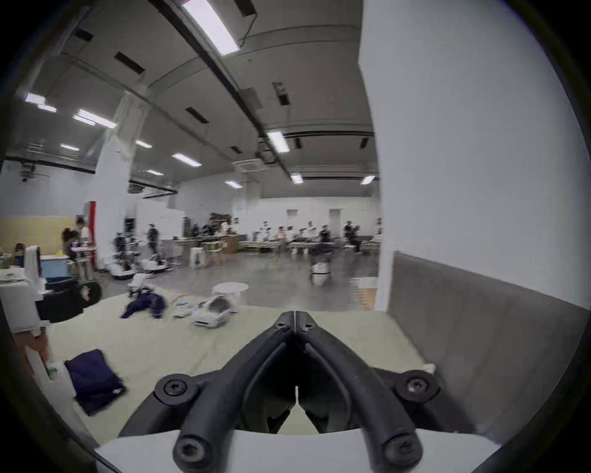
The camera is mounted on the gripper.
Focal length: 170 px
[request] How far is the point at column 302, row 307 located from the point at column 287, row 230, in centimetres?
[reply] 515.5 cm.
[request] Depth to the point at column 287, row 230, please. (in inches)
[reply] 284.7 in.
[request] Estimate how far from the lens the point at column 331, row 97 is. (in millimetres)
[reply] 4231 mm.
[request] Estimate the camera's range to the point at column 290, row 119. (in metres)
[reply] 5.263 m.
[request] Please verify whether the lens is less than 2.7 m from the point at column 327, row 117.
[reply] No.
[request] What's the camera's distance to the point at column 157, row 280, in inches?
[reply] 107.1 in.
